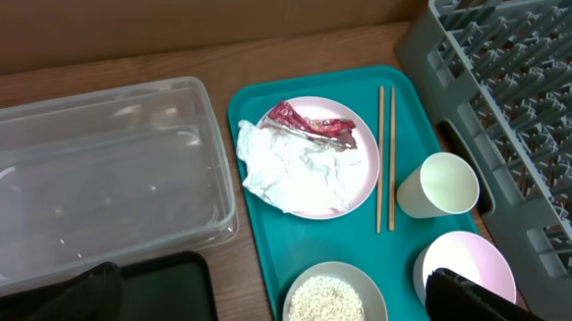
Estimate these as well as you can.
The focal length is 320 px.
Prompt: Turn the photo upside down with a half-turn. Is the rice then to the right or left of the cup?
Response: right

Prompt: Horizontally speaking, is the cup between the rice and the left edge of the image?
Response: no

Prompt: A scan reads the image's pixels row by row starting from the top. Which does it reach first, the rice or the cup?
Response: the cup

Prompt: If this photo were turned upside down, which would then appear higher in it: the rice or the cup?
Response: the rice

